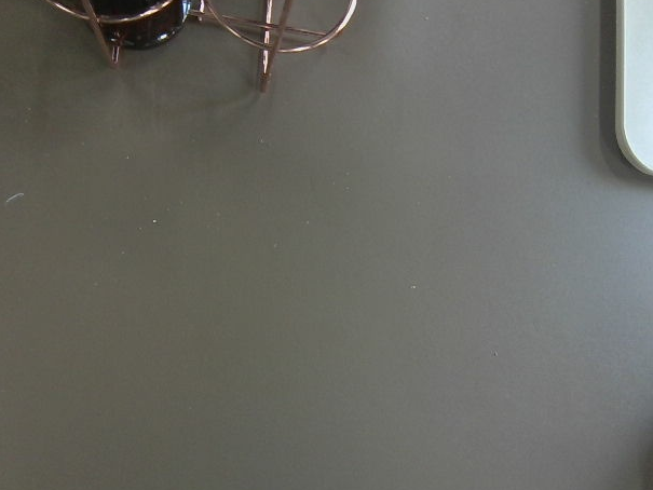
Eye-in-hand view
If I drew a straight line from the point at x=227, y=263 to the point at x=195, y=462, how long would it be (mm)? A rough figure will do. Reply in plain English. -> My estimate is 117 mm.
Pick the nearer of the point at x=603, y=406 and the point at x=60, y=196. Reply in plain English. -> The nearer one is the point at x=60, y=196.
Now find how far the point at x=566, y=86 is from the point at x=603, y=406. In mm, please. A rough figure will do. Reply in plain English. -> Around 236 mm.
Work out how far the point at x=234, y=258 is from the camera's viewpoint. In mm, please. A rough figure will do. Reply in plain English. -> About 307 mm from the camera.
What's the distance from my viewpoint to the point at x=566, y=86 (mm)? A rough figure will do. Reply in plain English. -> 378 mm.
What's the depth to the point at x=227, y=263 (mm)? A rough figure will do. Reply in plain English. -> 305 mm, roughly.
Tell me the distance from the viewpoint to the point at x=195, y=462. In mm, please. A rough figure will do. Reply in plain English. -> 291 mm or so.
